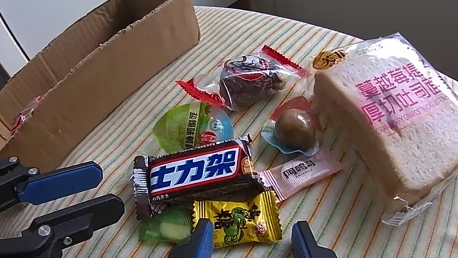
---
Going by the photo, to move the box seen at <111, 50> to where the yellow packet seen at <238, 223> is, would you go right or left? right
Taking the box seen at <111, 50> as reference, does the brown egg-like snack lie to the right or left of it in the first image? right
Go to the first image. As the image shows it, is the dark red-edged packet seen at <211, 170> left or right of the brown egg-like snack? left
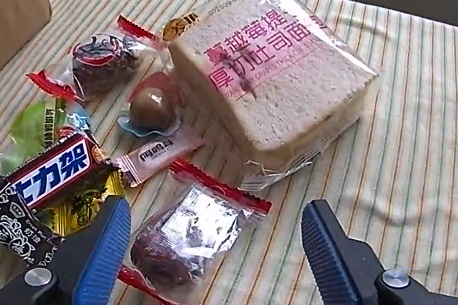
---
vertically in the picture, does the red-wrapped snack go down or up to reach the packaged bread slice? up
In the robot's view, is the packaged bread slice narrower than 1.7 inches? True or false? false
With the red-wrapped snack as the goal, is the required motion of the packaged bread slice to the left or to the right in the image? left
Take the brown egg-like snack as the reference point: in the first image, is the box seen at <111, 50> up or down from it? up
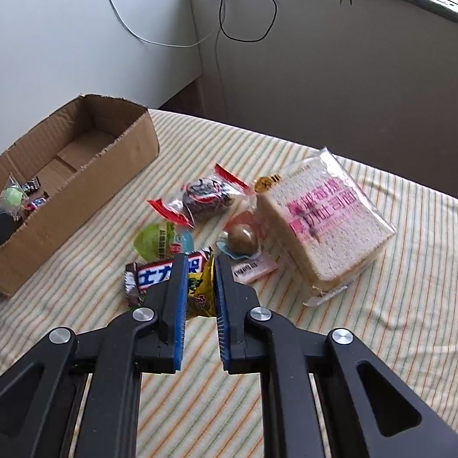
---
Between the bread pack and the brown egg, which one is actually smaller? brown egg
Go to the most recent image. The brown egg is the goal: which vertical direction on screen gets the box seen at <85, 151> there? down
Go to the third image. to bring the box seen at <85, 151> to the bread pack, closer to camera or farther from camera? closer
